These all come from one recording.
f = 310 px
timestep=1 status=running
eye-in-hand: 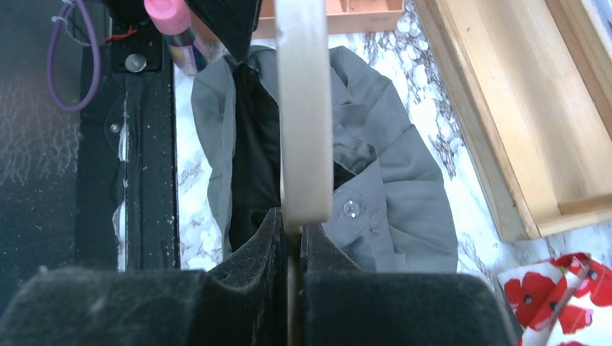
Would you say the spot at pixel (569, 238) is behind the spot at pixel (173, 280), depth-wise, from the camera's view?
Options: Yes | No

Yes

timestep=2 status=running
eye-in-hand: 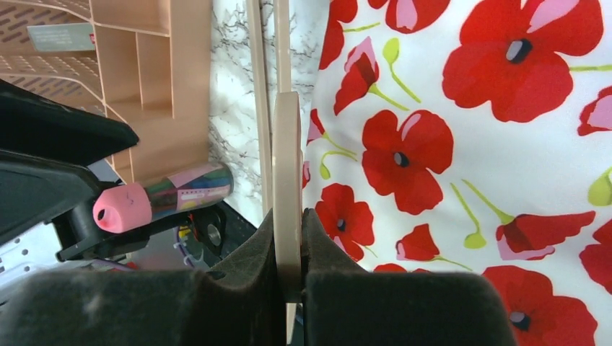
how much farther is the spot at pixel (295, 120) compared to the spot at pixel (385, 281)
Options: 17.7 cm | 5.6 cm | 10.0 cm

5.6 cm

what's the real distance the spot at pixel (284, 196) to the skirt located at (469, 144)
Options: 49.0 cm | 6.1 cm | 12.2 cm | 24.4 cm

12.2 cm

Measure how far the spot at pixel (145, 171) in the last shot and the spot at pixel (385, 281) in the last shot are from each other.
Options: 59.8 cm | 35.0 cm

35.0 cm

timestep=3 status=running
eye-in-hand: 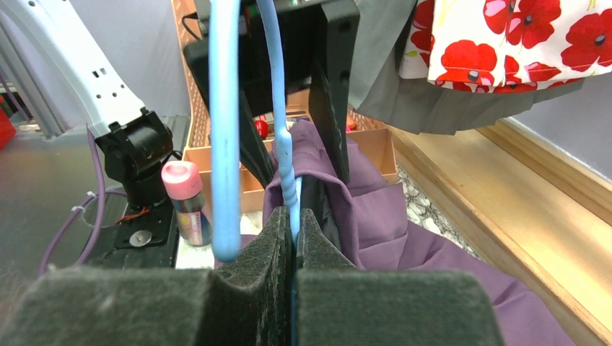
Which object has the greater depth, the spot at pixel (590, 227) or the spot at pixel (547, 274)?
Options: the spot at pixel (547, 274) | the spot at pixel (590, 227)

the spot at pixel (590, 227)

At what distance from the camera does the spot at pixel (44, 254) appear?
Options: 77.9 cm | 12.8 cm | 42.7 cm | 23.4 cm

42.7 cm

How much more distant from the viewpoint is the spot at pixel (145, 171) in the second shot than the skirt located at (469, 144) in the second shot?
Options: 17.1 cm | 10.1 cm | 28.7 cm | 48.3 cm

17.1 cm

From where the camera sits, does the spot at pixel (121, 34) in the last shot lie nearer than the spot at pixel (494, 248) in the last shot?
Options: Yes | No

No

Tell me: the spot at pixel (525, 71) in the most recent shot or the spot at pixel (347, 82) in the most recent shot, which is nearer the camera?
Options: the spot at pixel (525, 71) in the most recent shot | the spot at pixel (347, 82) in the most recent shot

the spot at pixel (347, 82) in the most recent shot

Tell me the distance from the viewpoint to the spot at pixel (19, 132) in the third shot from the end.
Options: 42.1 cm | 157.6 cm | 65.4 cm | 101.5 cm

42.1 cm

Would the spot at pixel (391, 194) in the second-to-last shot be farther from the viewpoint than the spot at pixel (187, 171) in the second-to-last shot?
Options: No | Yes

No

